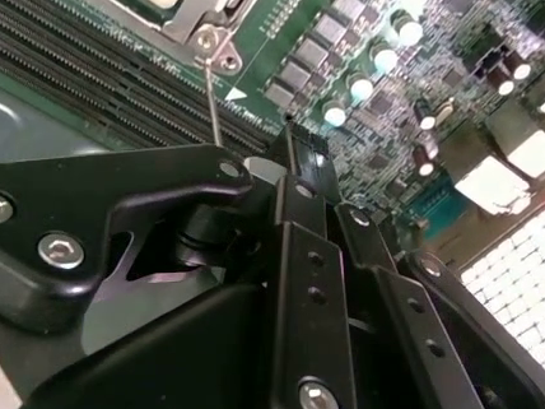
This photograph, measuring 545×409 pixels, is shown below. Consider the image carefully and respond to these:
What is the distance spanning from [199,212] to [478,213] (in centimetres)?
14.0

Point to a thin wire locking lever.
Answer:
[215, 121]

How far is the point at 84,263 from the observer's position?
73 mm

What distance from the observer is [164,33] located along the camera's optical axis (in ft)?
0.59

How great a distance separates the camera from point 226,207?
0.11 metres

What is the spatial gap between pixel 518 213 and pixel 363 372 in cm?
13.4

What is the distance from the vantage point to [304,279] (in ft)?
0.28

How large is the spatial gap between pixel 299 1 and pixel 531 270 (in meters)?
0.12

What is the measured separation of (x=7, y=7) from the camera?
176 mm

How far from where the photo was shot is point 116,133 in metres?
0.21

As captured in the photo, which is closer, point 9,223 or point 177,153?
point 9,223

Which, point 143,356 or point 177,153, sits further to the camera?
point 177,153

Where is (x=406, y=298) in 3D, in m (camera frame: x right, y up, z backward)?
(0.025, -0.018, -0.095)

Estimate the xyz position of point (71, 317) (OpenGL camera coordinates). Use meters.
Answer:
(-0.029, -0.016, -0.073)

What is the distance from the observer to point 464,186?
188mm

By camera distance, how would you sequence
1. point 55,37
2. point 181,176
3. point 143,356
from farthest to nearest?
1. point 55,37
2. point 181,176
3. point 143,356

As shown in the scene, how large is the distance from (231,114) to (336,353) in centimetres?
14.3

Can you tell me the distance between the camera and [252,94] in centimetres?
19.8
